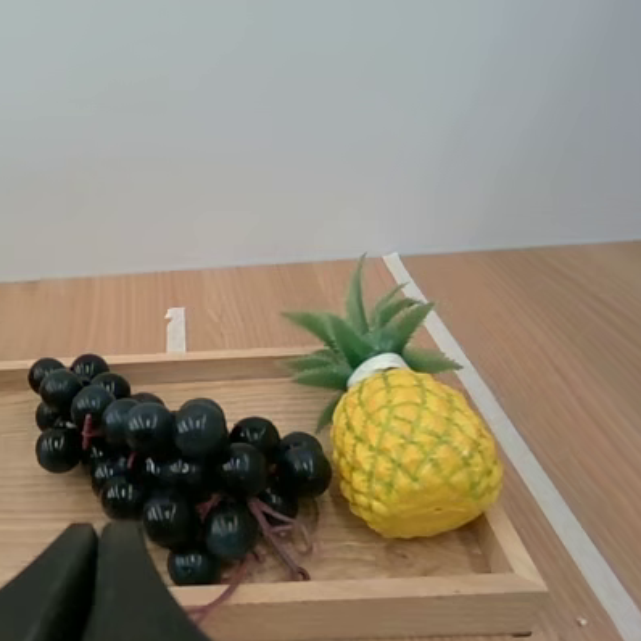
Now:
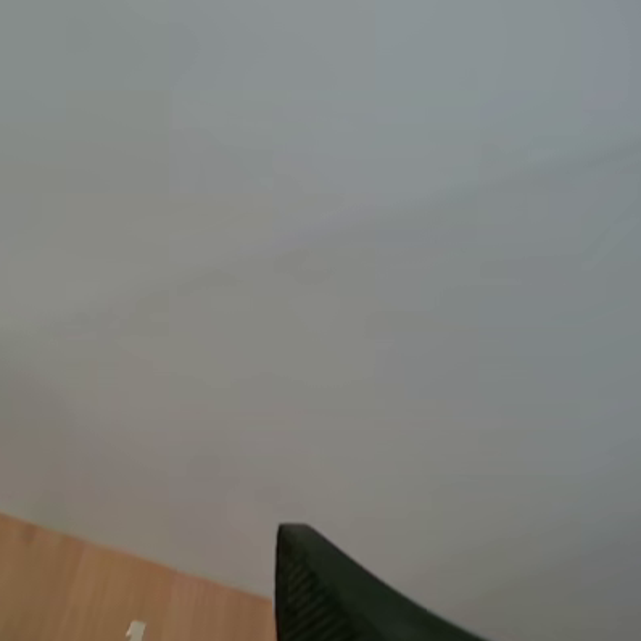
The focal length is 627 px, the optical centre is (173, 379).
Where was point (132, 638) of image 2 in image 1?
[174, 318]
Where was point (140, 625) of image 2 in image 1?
[179, 309]
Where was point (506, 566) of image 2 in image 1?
[540, 62]
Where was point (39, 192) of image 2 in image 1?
out of view
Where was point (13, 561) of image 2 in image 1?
[20, 306]
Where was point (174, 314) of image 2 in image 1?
out of view
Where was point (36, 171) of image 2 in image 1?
out of view
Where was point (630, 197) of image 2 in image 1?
out of view
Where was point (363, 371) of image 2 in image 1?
out of view
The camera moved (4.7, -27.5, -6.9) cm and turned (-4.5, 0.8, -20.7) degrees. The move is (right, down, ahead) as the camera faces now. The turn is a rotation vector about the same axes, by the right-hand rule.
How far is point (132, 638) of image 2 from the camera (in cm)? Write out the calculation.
Match in image 1: (174, 318)
Lens distortion: small
With the camera's turn undone = (174, 318) rotated by (4.5, -0.8, 20.7) degrees = (196, 272)
Shift in y = 272 - 638 = -366 px
Pixels from centre = 272 - 379 = -107 px
Depth = (focal length × move down - pixels from centre × move ahead) / shift = (627 × (-27.5) - (-107) × (-6.9)) / (-366) = (-17242.5 - 738.3) / (-366) = -17980.8 / (-366) = 49.1 cm
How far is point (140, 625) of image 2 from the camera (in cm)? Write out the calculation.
Match in image 1: (179, 309)
Lens distortion: small
With the camera's turn undone = (179, 309) rotated by (4.5, -0.8, 20.7) degrees = (204, 265)
Shift in y = 265 - 625 = -360 px
Pixels from centre = 265 - 379 = -114 px
Depth = (focal length × move down - pixels from centre × move ahead) / shift = (627 × (-27.5) - (-114) × (-6.9)) / (-360) = (-17242.5 - 786.6) / (-360) = -18029.1 / (-360) = 50.1 cm
